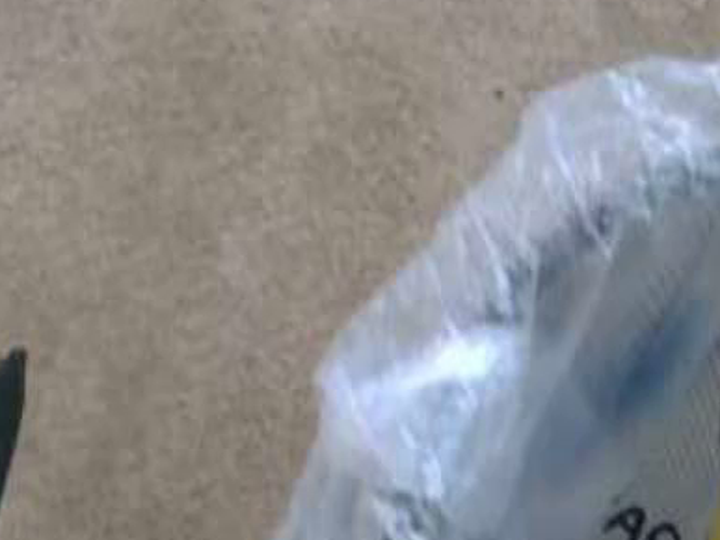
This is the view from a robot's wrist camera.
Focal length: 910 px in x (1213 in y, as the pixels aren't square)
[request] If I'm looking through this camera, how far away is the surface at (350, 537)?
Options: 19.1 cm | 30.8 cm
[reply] 19.1 cm
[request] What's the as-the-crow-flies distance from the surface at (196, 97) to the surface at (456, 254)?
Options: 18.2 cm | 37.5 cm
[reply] 37.5 cm
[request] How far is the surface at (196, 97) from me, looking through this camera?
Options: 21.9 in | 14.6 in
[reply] 21.9 in
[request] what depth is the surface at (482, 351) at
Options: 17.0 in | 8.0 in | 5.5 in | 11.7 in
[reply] 8.0 in
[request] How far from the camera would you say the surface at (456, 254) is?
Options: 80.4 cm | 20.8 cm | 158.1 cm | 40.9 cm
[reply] 20.8 cm
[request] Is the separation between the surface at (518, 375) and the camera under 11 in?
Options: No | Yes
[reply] Yes
